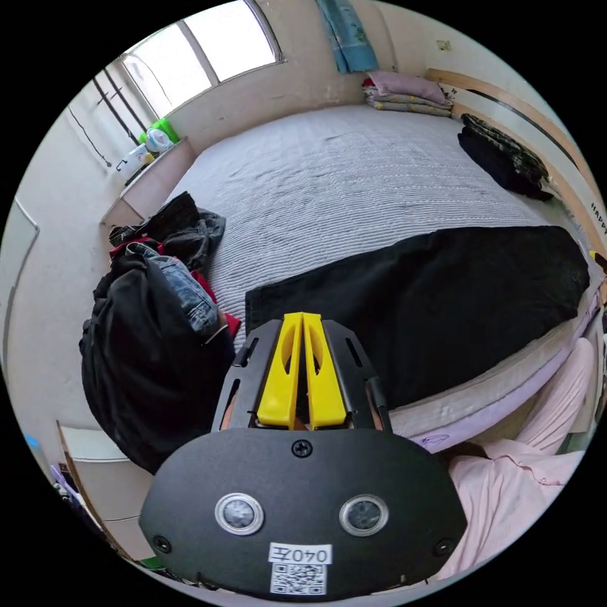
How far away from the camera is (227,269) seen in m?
0.457

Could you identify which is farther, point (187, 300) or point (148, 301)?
point (187, 300)

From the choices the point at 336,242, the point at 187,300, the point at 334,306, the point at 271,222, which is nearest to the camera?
the point at 187,300

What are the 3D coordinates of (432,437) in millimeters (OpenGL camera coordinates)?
(226, -224, -216)

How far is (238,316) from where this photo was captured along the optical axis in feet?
1.255

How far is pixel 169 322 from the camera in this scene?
21.2cm

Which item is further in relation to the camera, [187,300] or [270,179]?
[270,179]

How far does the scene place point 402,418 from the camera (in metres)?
0.245

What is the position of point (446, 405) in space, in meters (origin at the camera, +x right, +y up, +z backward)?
(0.250, -0.169, -0.228)

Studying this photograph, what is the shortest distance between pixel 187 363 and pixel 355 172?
2.408 feet

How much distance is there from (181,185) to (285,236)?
126.3 cm

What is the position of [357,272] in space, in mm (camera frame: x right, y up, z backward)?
(104, 74, -340)

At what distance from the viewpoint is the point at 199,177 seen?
91.2 cm

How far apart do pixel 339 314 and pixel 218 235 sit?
0.470m

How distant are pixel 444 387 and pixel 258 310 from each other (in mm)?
386

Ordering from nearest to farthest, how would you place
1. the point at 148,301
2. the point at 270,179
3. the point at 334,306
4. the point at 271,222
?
the point at 148,301 → the point at 334,306 → the point at 271,222 → the point at 270,179

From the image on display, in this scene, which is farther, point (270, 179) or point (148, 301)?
point (270, 179)

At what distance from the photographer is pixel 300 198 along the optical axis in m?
0.512

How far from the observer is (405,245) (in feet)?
1.063

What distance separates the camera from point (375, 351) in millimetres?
282

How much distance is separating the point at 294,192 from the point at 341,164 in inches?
9.97

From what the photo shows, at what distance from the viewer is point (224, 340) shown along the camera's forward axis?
0.339 meters

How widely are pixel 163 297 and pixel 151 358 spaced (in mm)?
92
